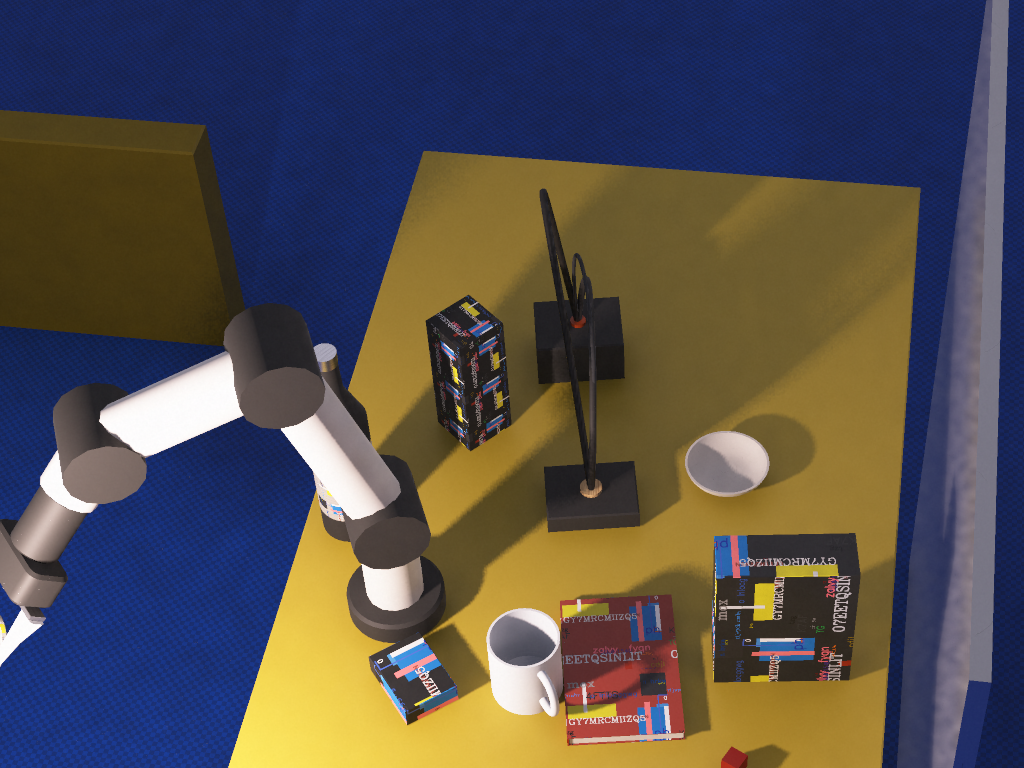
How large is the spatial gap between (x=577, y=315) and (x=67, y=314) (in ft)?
5.466

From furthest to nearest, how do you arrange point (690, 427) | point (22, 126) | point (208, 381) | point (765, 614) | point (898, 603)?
point (22, 126) → point (898, 603) → point (690, 427) → point (765, 614) → point (208, 381)

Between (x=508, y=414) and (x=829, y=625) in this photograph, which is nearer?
(x=829, y=625)

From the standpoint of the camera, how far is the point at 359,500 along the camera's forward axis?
2278mm

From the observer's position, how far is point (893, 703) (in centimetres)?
338.4

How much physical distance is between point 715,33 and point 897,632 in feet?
5.534

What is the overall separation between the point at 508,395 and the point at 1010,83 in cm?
222.6

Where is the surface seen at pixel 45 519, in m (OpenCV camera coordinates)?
(-0.509, 0.148, 2.236)

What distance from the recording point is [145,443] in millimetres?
2183

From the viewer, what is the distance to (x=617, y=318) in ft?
8.872

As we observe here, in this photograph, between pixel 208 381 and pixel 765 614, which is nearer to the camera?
pixel 208 381

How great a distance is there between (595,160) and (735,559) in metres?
2.211

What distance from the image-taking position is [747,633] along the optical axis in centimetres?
231.0

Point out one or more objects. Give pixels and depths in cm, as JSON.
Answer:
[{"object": "box", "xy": [413, 678], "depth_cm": 237.6}]

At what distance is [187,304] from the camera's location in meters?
3.965

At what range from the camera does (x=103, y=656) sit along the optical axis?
3541mm

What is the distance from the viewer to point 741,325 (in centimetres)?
277.6

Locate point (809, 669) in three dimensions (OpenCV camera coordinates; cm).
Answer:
(34.2, 32.9, 235.9)
